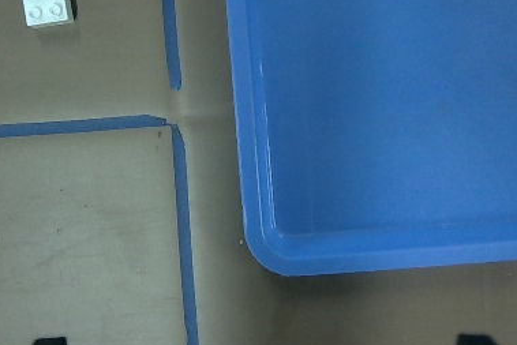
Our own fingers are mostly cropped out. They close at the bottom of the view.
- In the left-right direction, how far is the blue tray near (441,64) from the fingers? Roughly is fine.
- The side offset from the fingertips to the blue tray near (441,64) works out to 16 centimetres right.
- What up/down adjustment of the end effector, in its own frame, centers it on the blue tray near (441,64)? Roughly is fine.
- The gripper's vertical error to the blue tray near (441,64), expressed in its own frame, is 6 centimetres up.
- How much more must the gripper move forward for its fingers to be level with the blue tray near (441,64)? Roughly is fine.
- Depth-wise, along the approach, the blue tray near (441,64) lies in front of the fingers by 35 centimetres.
